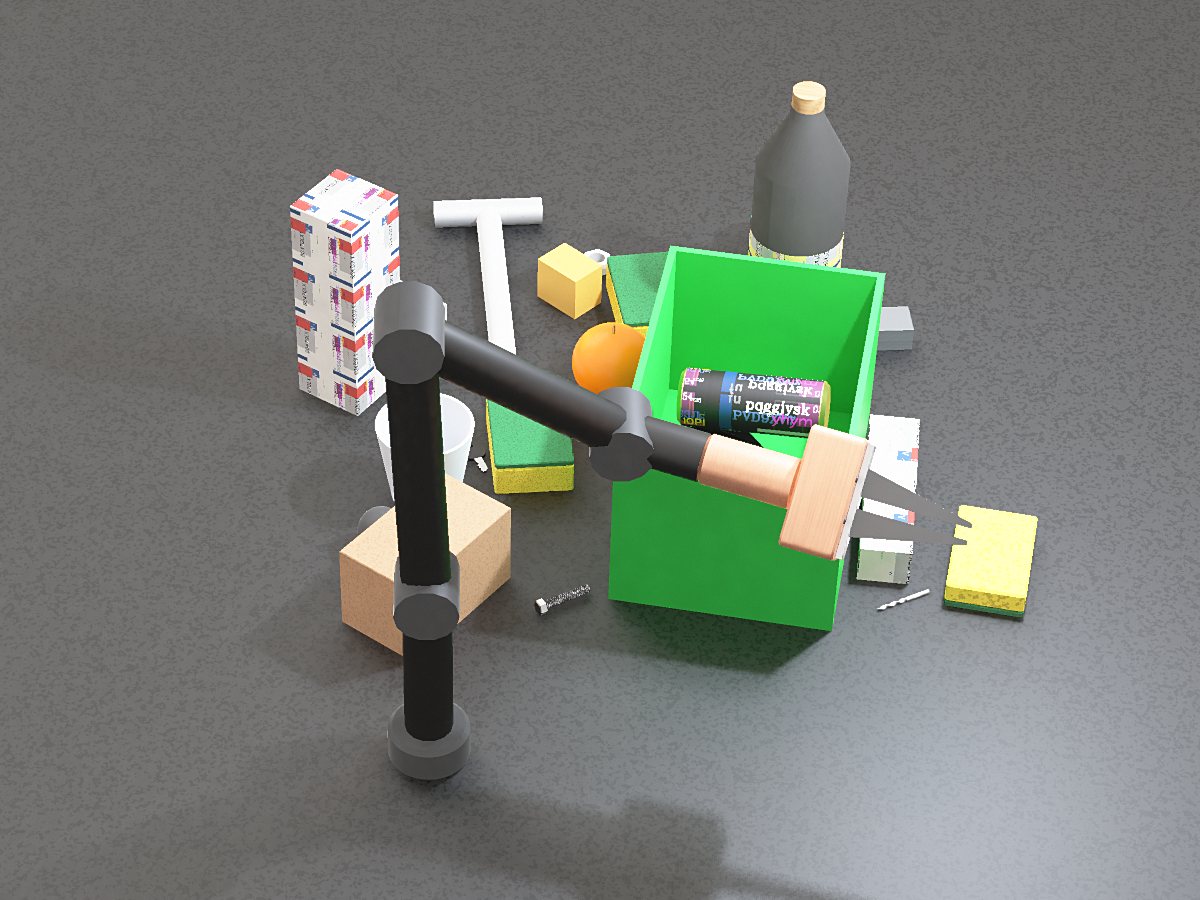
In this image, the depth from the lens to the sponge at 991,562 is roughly 8.8 feet.
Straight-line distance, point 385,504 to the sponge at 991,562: 1.8 feet.
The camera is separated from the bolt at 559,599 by 8.7 feet.
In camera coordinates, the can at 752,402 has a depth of 8.8 feet.
